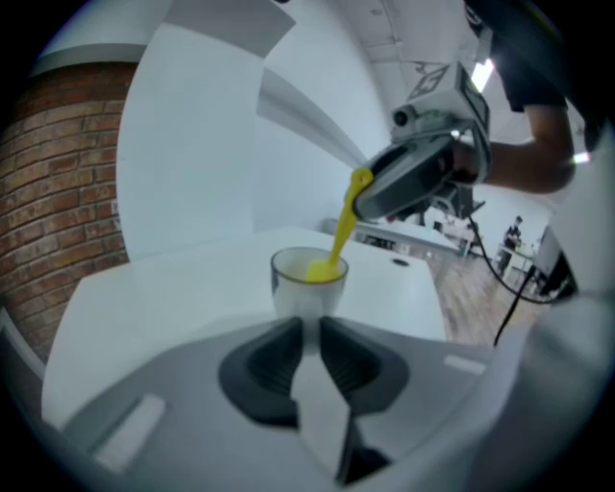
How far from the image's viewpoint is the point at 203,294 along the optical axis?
208mm

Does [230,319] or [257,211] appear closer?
[230,319]

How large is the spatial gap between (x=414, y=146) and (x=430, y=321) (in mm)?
242

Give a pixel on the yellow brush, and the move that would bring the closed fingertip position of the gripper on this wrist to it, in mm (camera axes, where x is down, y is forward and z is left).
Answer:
(336, 243), offset (-56, 23, -18)

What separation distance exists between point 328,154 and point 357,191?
1.251m

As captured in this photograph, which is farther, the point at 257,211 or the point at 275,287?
the point at 257,211

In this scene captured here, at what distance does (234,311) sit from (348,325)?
176mm

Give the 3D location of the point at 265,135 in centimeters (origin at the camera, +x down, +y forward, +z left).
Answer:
(-57.2, 62.0, 22.0)

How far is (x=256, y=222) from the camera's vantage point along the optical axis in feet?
2.450

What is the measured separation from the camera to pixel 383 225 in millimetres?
1125

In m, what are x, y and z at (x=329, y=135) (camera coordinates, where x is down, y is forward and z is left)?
(-0.924, 1.020, -0.171)

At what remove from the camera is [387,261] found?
0.383 metres

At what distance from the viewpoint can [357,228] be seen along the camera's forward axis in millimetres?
1088

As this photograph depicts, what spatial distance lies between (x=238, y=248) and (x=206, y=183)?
223 millimetres

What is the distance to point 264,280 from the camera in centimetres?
27.4

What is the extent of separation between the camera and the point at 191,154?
29.3 cm

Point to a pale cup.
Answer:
(307, 282)

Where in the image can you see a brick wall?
(58, 193)

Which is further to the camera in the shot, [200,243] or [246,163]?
[246,163]

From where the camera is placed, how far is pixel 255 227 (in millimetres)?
749
